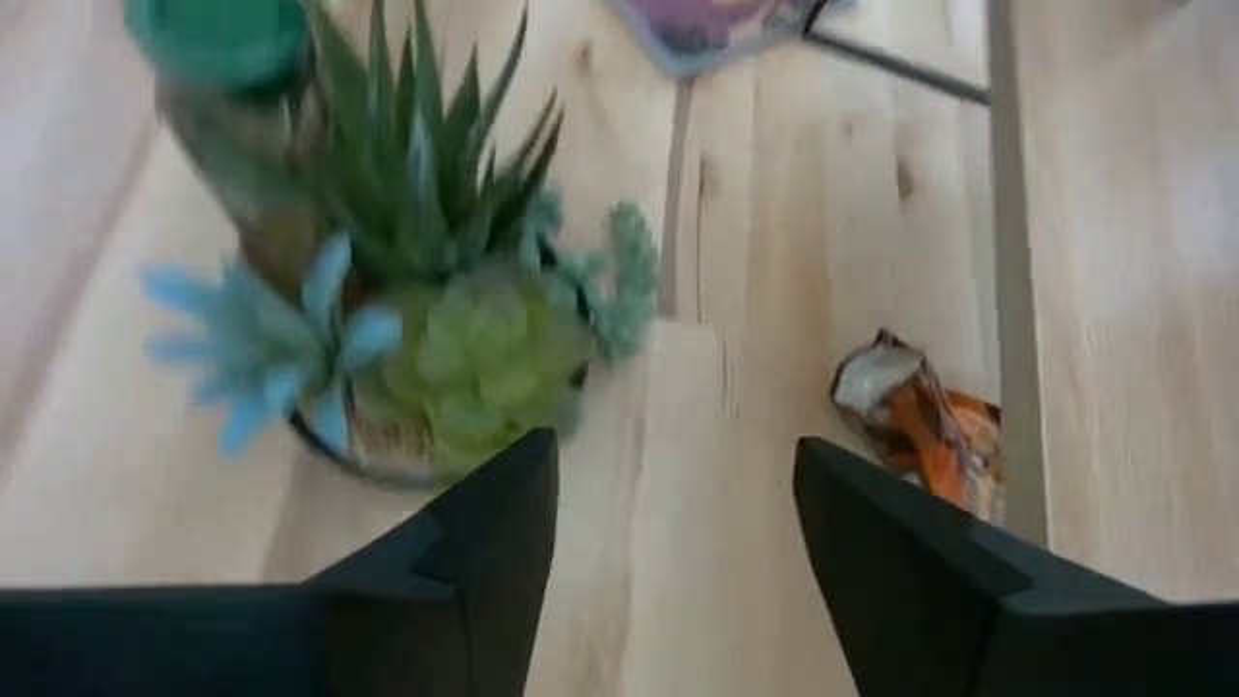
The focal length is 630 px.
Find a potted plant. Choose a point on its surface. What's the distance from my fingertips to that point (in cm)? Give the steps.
Where the fingertips would meet: at (683, 459), depth ≈ 10.9 cm
Potted plant: at (415, 355), depth ≈ 17.4 cm
Forward = object depth - fingertip depth = 17.4 - 10.9 = 6.5 cm
Right of the fingertips ≈ -6.8 cm
Down from the fingertips ≈ -1.8 cm
Straight-line distance = √(forward² + right² + down²) = √(6.5² + (-6.8)² + (-1.8)²) = 9.6 cm
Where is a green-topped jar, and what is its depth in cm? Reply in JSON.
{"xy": [225, 47], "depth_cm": 16.3}
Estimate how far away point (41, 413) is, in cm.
21.9
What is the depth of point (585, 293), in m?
0.216
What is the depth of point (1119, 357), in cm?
14.6
